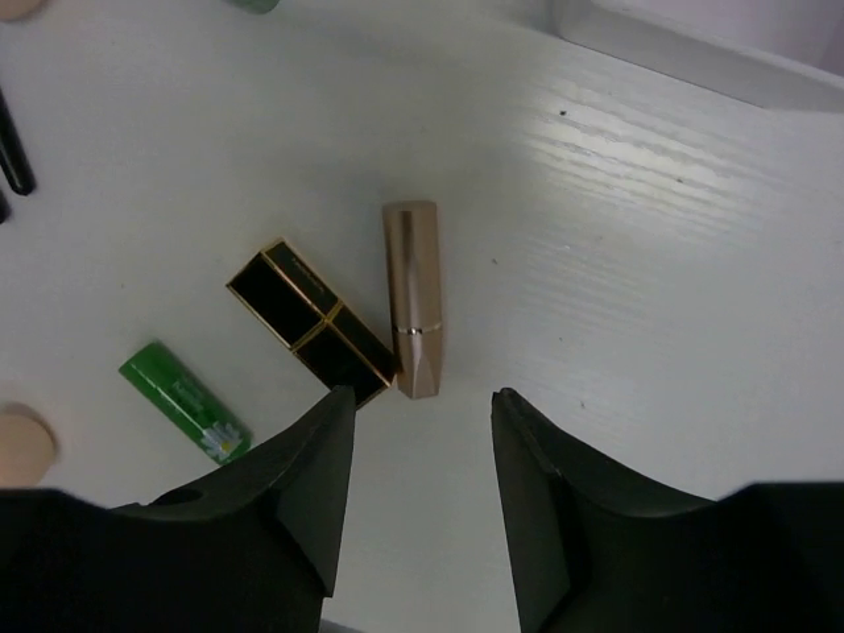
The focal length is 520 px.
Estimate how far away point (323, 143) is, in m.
0.199
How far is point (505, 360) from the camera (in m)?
0.226
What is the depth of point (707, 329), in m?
0.211
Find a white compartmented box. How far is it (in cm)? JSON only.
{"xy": [769, 53], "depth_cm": 17.1}
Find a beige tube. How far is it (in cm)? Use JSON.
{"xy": [412, 230], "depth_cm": 19.0}
